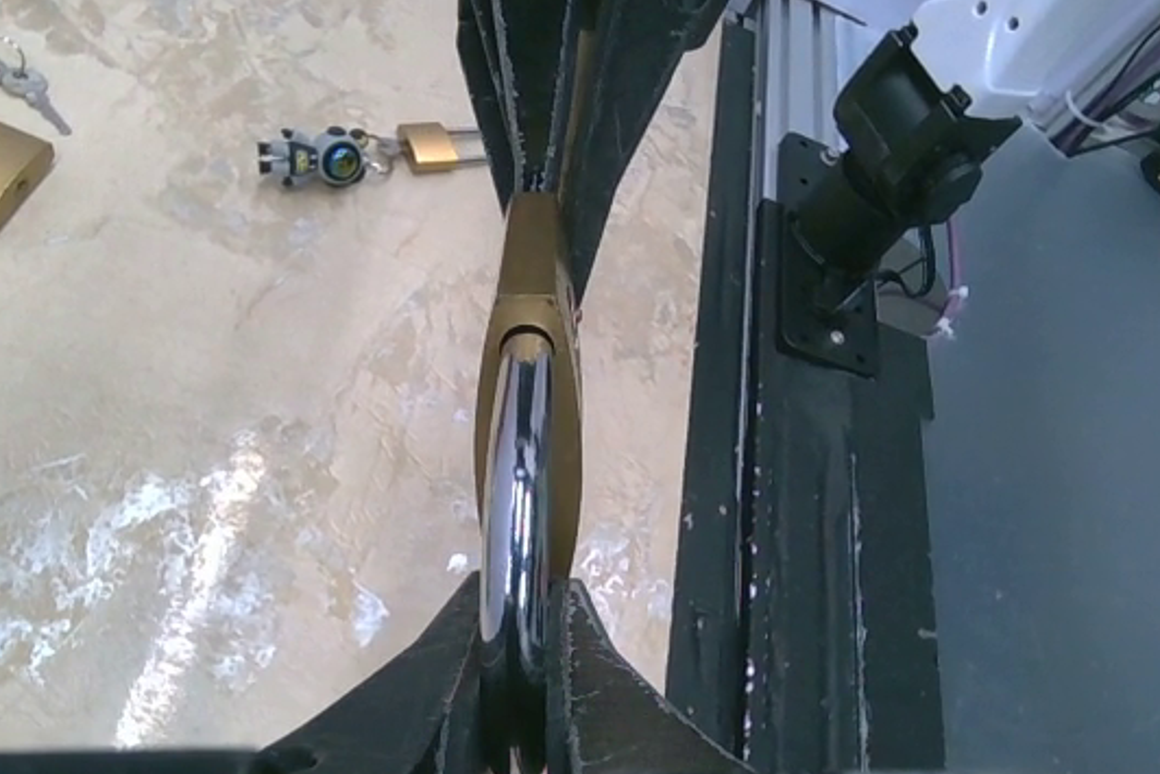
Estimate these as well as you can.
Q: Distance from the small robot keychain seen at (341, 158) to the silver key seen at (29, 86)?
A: 16 cm
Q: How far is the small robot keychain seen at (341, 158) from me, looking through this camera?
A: 44 cm
